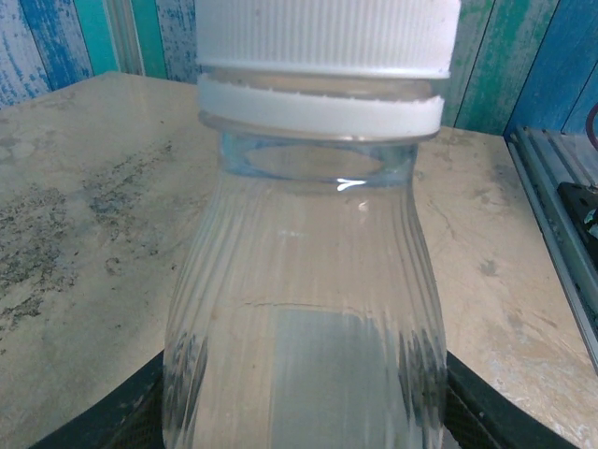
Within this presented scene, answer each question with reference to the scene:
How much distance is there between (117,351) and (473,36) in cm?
61.3

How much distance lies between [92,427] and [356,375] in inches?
1.67

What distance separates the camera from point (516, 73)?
0.560 m

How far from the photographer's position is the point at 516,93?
22.65 inches

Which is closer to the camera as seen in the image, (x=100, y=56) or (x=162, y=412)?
(x=162, y=412)

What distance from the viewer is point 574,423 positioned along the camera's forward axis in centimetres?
21.0

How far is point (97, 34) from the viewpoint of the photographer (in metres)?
0.659

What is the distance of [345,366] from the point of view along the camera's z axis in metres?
0.064

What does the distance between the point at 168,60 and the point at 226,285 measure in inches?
30.55

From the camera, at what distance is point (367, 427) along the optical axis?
6.1cm

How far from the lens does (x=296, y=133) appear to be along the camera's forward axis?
66mm

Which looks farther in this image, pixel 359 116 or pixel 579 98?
pixel 579 98

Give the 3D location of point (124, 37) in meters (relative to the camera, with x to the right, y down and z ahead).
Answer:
(-0.338, -0.359, 0.693)

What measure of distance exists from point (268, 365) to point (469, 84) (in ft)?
2.111

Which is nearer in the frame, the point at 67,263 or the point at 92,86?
the point at 67,263

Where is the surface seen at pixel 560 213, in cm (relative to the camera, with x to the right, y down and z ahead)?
(27.9, -1.2, 38.8)

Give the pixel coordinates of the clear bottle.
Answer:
(299, 310)

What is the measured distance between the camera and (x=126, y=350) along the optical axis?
0.229 meters
